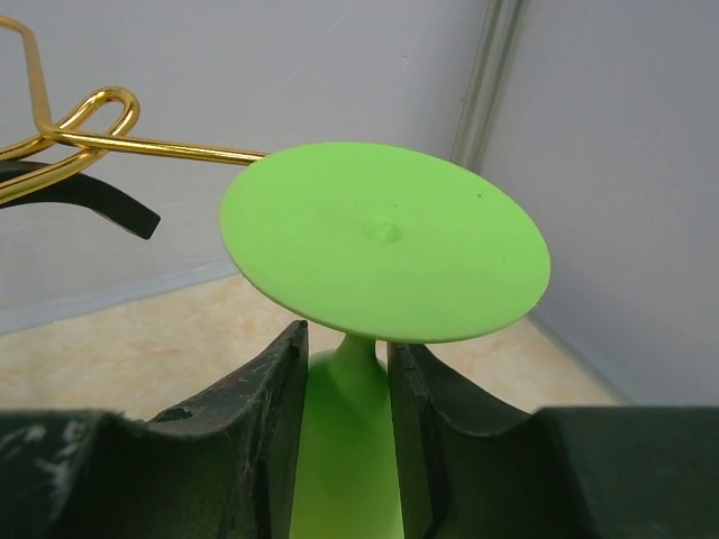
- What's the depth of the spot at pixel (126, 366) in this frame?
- 39.3 centimeters
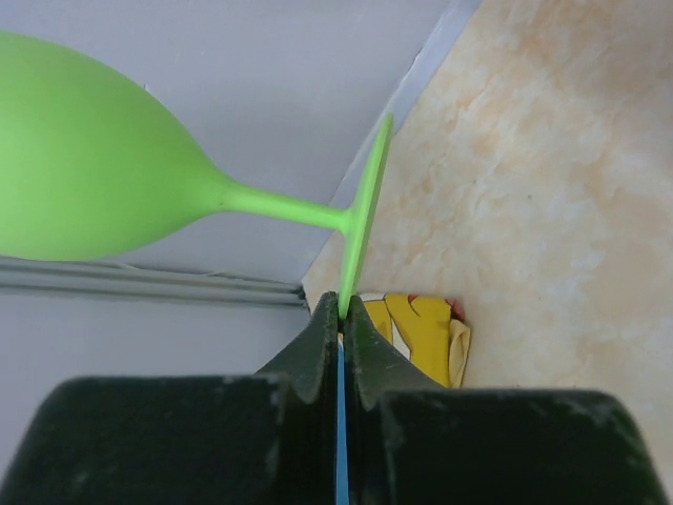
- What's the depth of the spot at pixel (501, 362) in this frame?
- 32.0 centimeters
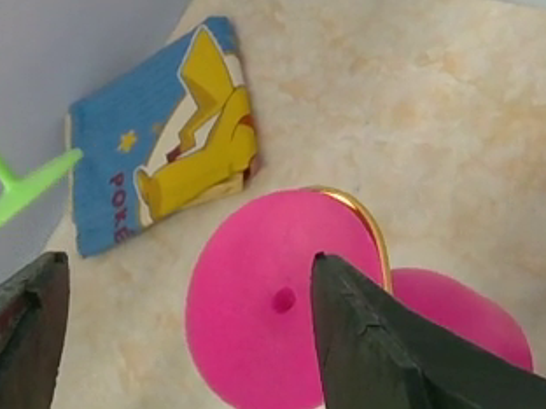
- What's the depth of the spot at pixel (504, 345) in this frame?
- 30.1 centimeters
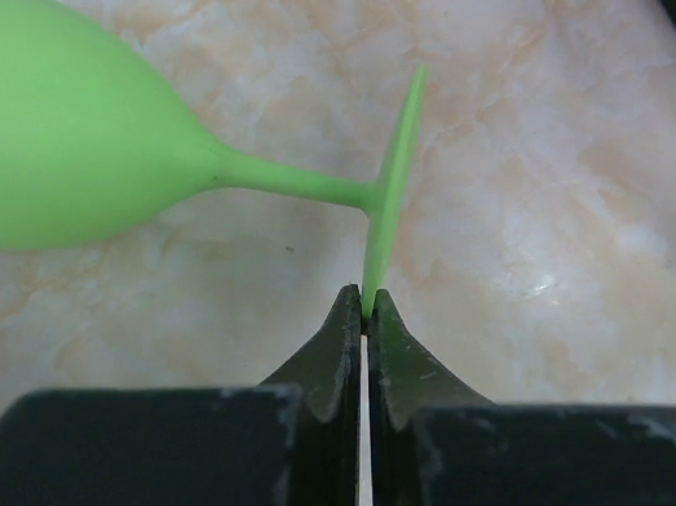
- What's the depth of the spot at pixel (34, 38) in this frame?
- 12.7 centimeters
